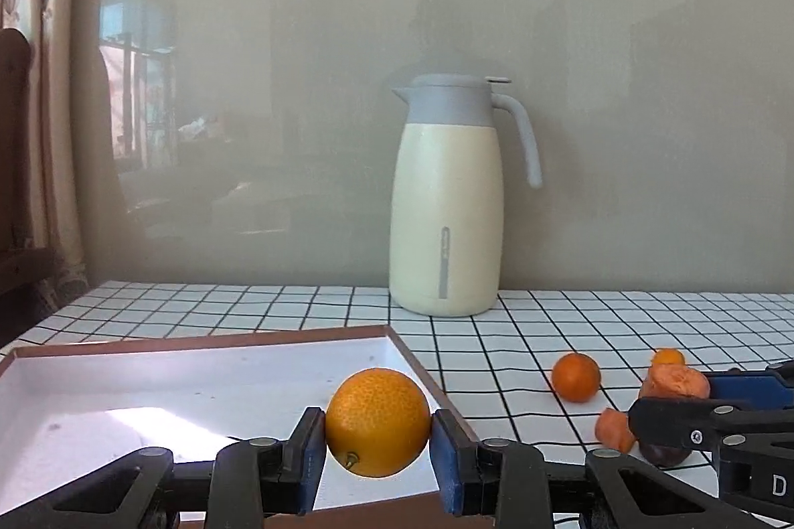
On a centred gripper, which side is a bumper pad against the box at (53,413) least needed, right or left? right
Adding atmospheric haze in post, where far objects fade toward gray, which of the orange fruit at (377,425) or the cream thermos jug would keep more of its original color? the orange fruit
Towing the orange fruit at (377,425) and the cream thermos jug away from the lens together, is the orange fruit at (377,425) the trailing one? yes
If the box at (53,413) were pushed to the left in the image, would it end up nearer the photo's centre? no
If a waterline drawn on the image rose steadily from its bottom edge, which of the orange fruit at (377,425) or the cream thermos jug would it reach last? the cream thermos jug
